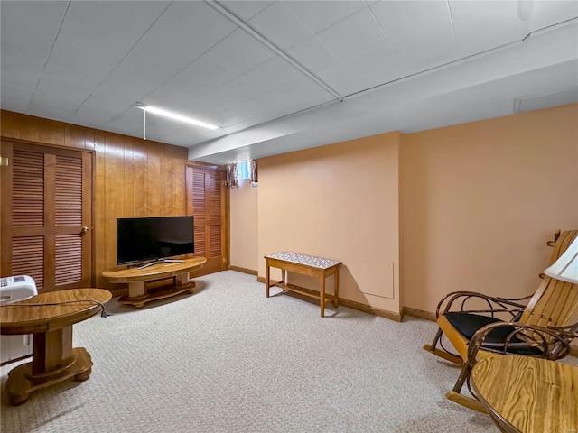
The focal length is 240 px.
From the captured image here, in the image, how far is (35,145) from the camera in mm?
3170

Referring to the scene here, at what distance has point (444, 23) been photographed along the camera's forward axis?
62.4 inches

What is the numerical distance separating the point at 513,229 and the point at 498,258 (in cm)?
34

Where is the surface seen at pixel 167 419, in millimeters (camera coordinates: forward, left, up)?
(1613, 810, -1352)

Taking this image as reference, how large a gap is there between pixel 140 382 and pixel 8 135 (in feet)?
11.1

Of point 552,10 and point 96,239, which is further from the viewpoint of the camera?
point 96,239

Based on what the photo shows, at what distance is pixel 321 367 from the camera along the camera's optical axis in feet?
7.00

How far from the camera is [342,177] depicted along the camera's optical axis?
349cm

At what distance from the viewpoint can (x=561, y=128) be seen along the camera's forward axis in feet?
7.46

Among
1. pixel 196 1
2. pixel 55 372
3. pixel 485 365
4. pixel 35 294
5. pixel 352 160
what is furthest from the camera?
pixel 352 160

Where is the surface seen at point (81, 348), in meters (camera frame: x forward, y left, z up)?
(2.26, 1.94, -1.24)

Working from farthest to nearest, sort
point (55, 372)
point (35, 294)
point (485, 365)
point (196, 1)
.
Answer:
point (35, 294) > point (55, 372) > point (196, 1) > point (485, 365)

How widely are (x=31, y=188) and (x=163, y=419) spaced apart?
11.2ft

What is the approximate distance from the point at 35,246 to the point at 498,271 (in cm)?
560

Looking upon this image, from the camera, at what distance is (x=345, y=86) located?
7.79 ft

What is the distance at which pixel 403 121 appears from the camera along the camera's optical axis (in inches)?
105

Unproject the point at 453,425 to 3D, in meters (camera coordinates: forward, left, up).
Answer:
(1.56, -1.06, -1.35)

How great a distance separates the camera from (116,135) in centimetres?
382

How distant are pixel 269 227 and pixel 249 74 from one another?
2693 millimetres

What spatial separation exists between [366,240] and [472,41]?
7.33ft

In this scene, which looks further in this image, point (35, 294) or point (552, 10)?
point (35, 294)

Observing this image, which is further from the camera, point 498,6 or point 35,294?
point 35,294

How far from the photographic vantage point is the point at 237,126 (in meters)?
3.55
